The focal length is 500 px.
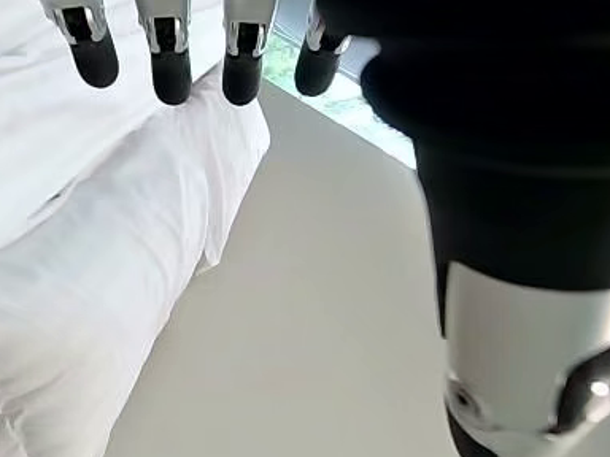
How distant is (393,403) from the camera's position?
99.7 cm

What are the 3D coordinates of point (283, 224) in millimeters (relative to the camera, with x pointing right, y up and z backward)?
(-53, 11, -1120)

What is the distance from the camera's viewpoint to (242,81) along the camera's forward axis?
0.169 metres

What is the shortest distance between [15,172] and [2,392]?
0.294 metres

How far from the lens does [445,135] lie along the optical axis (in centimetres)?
6.1

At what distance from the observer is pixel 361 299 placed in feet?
3.630

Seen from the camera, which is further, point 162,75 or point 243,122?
point 243,122

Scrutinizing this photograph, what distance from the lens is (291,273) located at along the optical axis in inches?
40.99

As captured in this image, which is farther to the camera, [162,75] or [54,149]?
[54,149]

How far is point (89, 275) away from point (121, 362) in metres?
0.134

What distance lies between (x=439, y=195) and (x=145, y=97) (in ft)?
1.705

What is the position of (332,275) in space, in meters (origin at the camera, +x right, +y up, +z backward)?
(0.055, -0.100, -1.100)

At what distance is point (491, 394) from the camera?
8.3cm

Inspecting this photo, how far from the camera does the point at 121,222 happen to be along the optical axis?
1.963 ft

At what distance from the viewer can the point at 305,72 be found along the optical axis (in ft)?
0.518

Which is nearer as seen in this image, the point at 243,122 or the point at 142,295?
the point at 142,295

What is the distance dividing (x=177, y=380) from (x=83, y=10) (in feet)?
2.423
